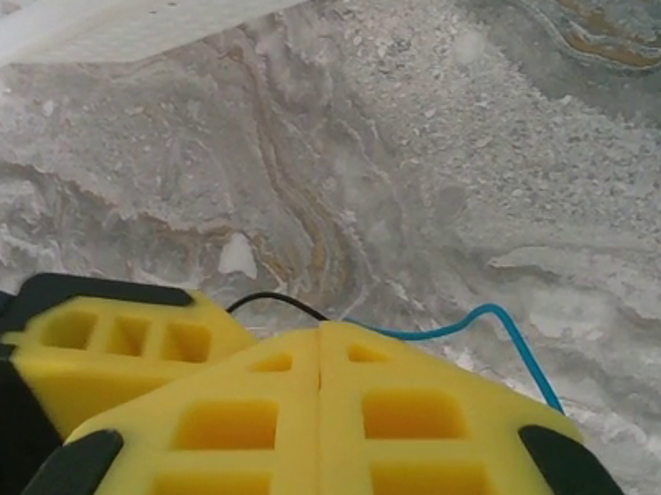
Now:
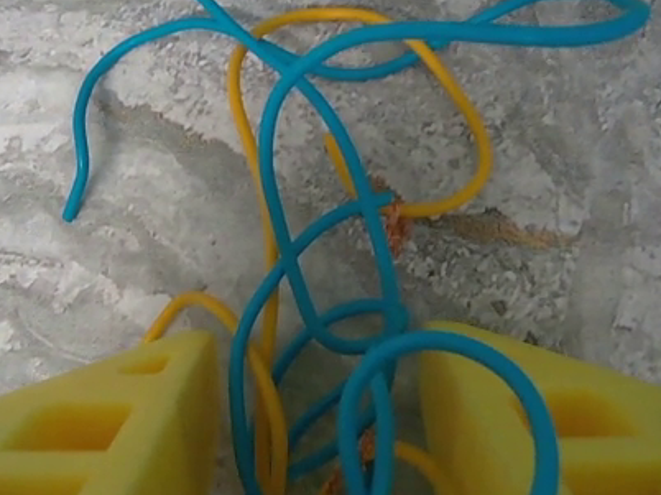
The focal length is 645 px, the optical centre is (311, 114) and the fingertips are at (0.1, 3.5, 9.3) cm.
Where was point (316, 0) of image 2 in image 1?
out of view
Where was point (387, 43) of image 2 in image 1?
out of view
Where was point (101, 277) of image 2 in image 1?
[633, 425]
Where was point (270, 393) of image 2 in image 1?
out of view
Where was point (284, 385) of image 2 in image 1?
out of view
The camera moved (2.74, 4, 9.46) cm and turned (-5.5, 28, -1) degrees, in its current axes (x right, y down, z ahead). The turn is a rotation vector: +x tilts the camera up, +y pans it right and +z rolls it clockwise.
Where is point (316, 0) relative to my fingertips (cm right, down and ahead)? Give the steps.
Same point in image 1: out of view, so can't triangulate
Depth ≈ 10.5 cm
Right of the camera = (x - centre x) · depth / focal length = (316 - 311) · 10.5 / 645 = 0.1 cm
Down from the camera = (y - centre y) · depth / focal length = (0 - 114) · 10.5 / 645 = -1.9 cm
From the fingertips = (right, down, depth) - fingertips = (0.1, -1.9, 10.5) - (0.1, 3.5, 9.3) = (0.0, -5.4, 1.2) cm
Between the fingers? no
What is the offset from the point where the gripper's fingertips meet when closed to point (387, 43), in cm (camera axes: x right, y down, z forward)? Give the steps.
Same point in image 1: out of view, so can't triangulate
Depth ≈ 10.2 cm
Right of the camera = (x - centre x) · depth / focal length = (387 - 311) · 10.2 / 645 = 1.2 cm
Down from the camera = (y - centre y) · depth / focal length = (43 - 114) · 10.2 / 645 = -1.1 cm
From the fingertips = (right, down, depth) - fingertips = (1.2, -1.1, 10.2) - (0.1, 3.5, 9.3) = (1.1, -4.6, 0.9) cm
Between the fingers? no
